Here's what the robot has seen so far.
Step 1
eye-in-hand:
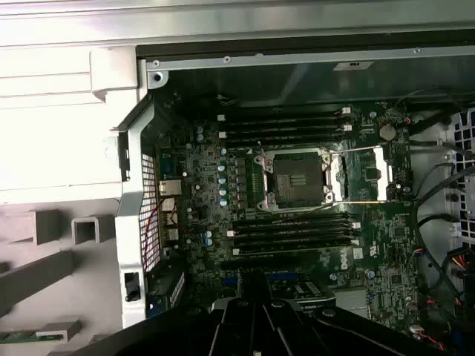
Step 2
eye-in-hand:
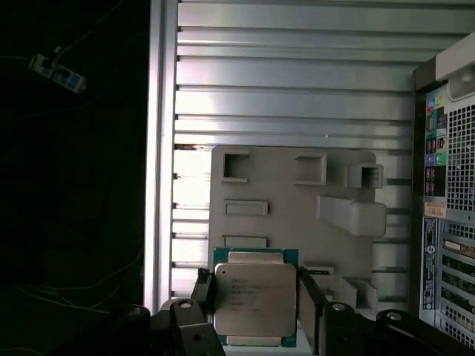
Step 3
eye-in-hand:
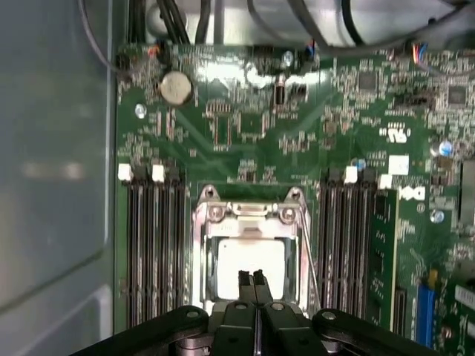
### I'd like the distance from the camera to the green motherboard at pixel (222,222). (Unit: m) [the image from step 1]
0.356

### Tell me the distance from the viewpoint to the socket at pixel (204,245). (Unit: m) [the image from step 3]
0.194

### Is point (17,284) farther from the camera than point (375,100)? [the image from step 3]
No.

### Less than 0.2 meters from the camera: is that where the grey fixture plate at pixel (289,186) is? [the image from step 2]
No.

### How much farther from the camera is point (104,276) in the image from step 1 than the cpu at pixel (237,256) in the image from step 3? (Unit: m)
0.175

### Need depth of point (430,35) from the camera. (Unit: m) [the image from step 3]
0.202

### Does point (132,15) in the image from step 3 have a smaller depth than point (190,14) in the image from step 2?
Yes.

